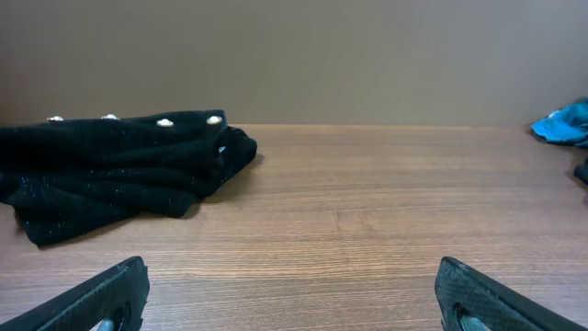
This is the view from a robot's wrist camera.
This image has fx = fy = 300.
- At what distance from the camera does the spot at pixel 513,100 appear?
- 62.1 cm
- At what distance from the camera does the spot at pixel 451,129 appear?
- 62.7 cm
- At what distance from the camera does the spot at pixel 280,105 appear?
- 59.8 cm
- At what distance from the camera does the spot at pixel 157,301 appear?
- 26.6 cm
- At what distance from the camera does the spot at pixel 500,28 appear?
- 54.2 cm
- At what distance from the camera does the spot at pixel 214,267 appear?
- 30.1 cm
